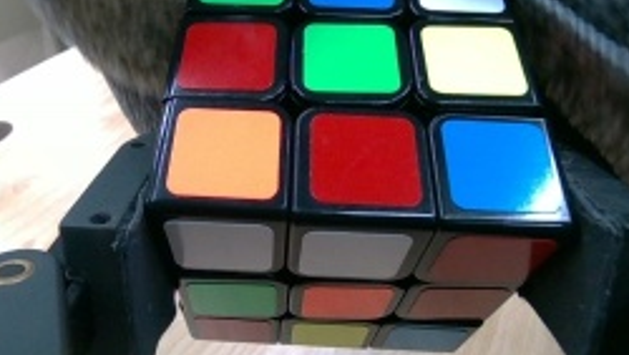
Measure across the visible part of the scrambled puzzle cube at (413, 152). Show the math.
Physical span ≈ 5.8 cm
Opposite edges: (159, 141), (554, 159)
Apparent span = √((554 - 159)² + (159 - 141)²) = 395 px
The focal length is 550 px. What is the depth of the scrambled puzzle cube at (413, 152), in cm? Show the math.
Distance = focal length × physical span / apparent span = 550 × 5.8 / 395 = 8.1 cm
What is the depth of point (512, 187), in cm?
7.7
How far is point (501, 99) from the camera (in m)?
0.08
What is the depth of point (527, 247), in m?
0.08
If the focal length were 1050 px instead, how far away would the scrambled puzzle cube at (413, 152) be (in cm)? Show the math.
Distance = focal length × physical span / apparent span = 1050 × 5.8 / 395 = 15.4 cm
